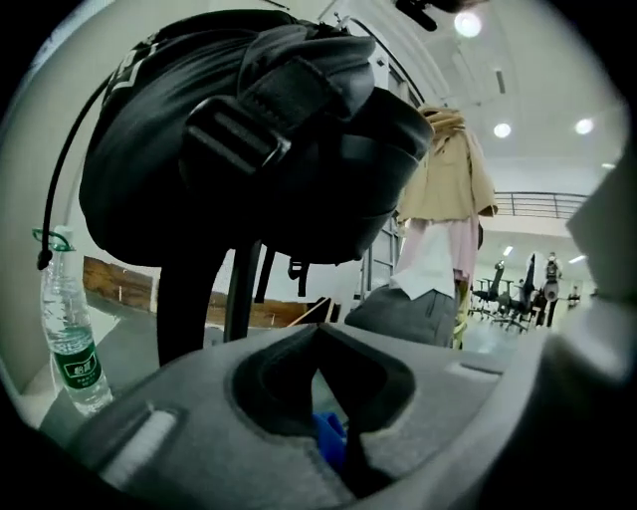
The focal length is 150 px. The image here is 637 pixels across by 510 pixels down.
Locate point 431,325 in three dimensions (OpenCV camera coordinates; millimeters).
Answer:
(284, 182, 303)

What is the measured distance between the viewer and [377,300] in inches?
17.47

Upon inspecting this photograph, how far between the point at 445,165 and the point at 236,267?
1041 mm

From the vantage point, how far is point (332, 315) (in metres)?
0.77

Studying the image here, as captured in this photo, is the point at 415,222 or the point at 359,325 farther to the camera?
the point at 415,222

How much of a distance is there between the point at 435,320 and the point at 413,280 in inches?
6.37

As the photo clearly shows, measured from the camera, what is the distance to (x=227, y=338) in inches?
5.16

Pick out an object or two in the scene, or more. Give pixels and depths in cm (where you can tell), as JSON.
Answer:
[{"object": "water bottle", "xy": [73, 349]}, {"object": "black backpack", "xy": [249, 128]}, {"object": "pole", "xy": [241, 288], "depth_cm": 13.0}]

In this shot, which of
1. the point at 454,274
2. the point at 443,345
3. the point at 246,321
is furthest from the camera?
the point at 454,274

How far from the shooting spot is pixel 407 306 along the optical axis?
372 millimetres

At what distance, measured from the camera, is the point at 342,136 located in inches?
5.14

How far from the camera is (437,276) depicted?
1.471 feet

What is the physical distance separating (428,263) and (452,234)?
0.21m

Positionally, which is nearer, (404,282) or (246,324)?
(246,324)

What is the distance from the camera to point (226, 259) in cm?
56.2

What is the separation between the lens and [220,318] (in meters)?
0.54

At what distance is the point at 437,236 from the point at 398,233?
1.06 metres

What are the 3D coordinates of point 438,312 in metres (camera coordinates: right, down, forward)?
(0.330, 0.164, 0.332)
